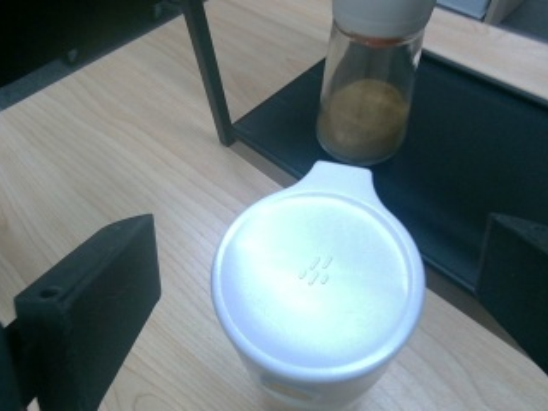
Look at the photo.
Can you estimate how wide the lid at (319, 276) actually is? Answer in a sentence. Side to side, the width of the lid at (319, 276) is about 7.5 centimetres.
